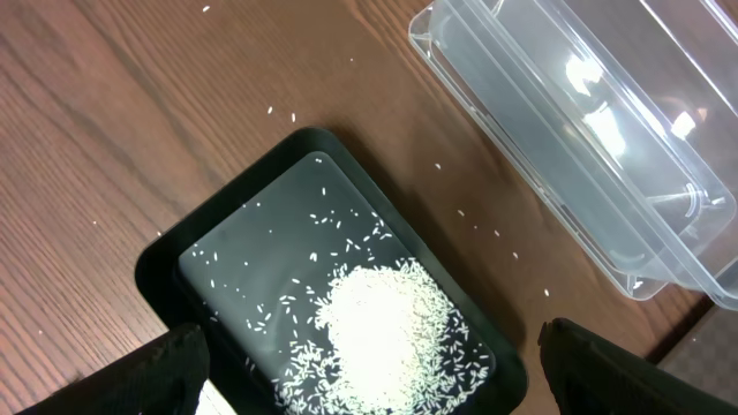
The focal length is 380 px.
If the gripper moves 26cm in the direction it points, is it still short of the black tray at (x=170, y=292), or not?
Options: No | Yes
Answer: No
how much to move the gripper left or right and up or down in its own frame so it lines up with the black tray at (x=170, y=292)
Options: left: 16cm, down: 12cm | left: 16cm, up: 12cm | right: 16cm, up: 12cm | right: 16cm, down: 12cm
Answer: left: 16cm, down: 12cm
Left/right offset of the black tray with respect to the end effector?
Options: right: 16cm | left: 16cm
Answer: left: 16cm
